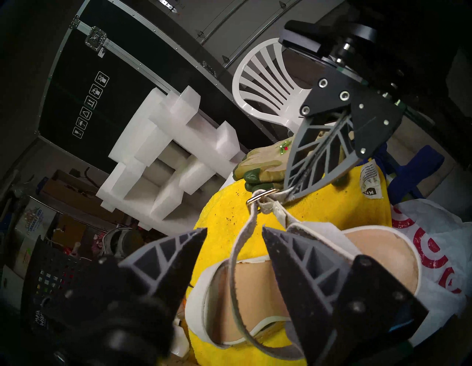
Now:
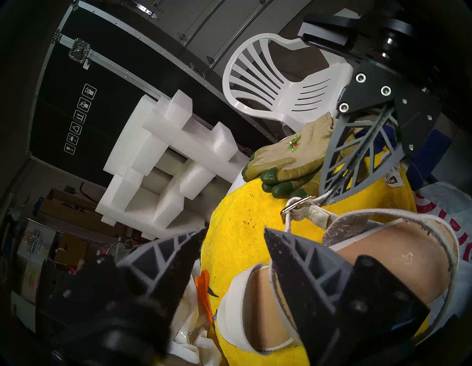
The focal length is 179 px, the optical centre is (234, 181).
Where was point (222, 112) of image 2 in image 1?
[230, 112]
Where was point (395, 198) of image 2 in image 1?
[371, 210]
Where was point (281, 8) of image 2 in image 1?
[301, 15]
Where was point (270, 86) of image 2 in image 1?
[280, 91]
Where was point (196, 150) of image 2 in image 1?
[198, 147]
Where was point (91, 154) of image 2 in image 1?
[98, 140]
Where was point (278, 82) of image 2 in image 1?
[288, 88]
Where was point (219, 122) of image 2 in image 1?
[225, 122]
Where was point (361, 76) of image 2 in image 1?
[323, 81]
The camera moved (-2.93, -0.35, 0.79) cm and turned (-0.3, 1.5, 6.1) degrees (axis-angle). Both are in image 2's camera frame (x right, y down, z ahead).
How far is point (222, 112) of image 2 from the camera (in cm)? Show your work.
Same point in image 1: (230, 112)
Lens distortion: small
With the camera's turn undone = (230, 112) rotated by (0.3, -1.5, -6.1) degrees = (218, 112)
Shift in x = 218 - 222 = -4 px, too small to triangulate
Depth ≈ 103.5 cm
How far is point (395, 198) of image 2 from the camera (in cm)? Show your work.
Same point in image 1: (371, 210)
Lens distortion: too large to triangulate
Depth ≈ 16.1 cm
